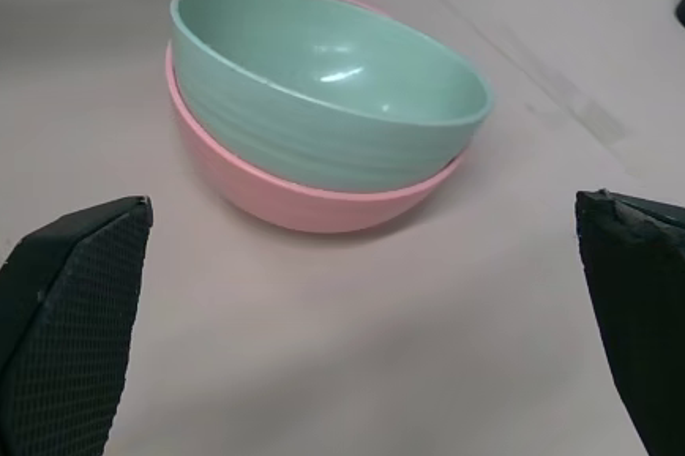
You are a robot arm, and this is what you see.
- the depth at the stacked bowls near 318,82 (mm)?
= 319
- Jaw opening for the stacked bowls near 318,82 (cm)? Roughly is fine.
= 12
